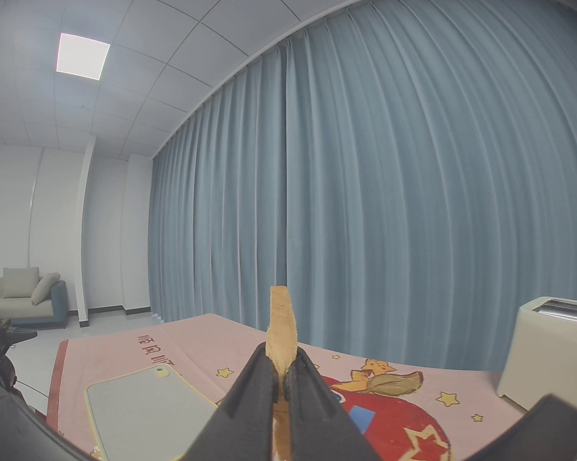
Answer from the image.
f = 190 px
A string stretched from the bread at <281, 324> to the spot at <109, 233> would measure three hundred ninety-eight centimetres.
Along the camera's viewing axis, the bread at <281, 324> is nine centimetres out.
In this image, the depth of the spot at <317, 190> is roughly one hundred four centimetres.
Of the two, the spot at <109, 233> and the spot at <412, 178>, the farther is the spot at <109, 233>.
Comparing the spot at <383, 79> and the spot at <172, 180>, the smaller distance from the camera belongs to the spot at <383, 79>.
